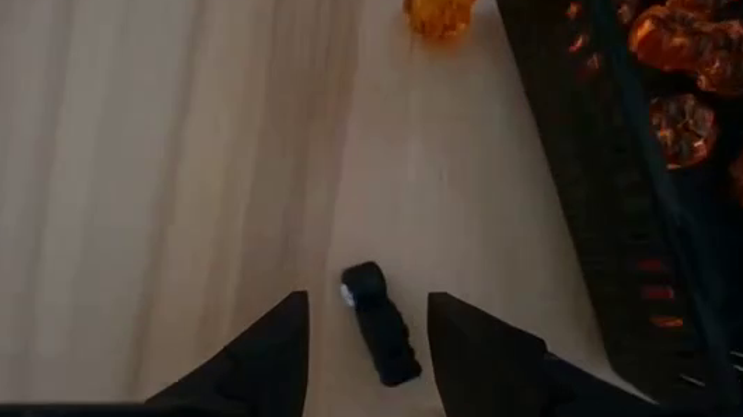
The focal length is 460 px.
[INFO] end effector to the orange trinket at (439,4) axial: 0.061 metres
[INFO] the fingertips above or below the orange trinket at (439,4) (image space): below
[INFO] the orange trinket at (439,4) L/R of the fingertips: right
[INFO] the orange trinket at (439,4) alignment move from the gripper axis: right by 0.021 metres; up by 0.075 metres
